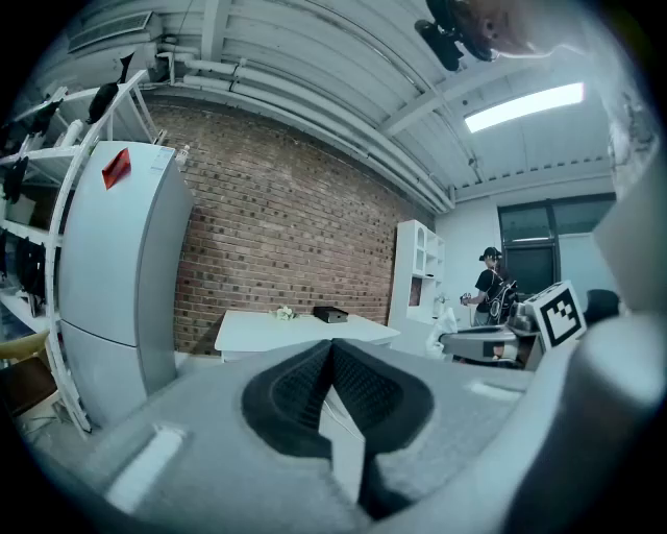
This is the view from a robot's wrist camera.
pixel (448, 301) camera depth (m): 2.19
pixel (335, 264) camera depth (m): 1.53
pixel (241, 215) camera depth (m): 1.09
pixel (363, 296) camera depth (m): 1.72
